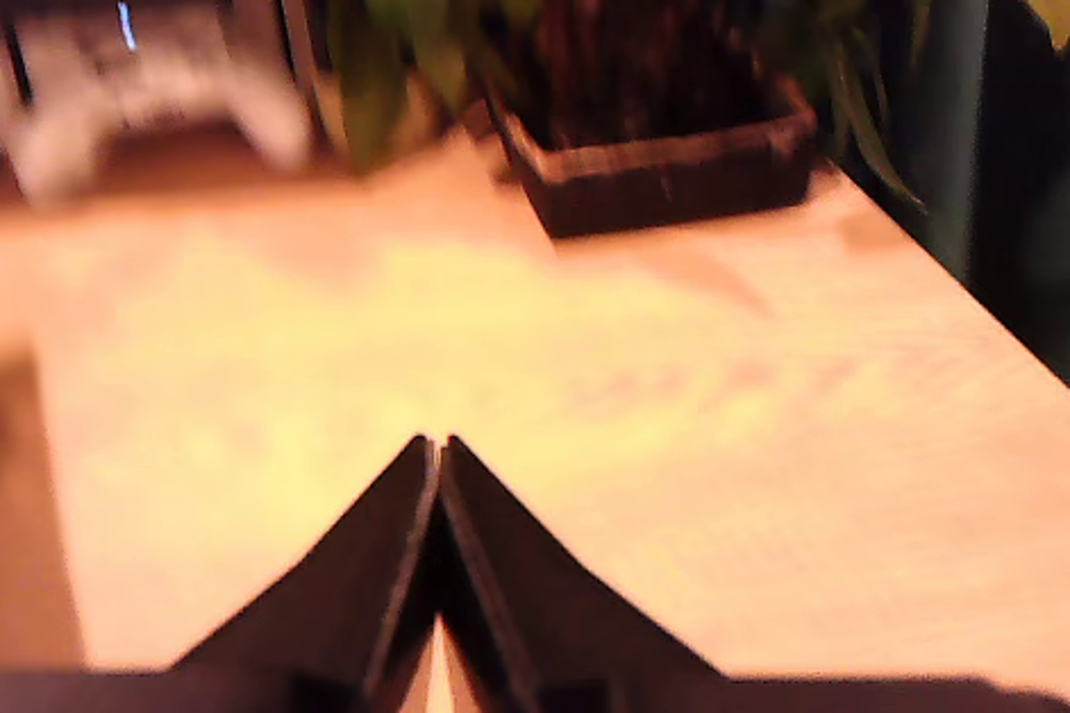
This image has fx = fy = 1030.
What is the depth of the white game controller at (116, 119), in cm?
54.5
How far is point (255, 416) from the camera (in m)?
0.375
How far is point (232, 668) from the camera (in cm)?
7.8
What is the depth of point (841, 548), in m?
0.293
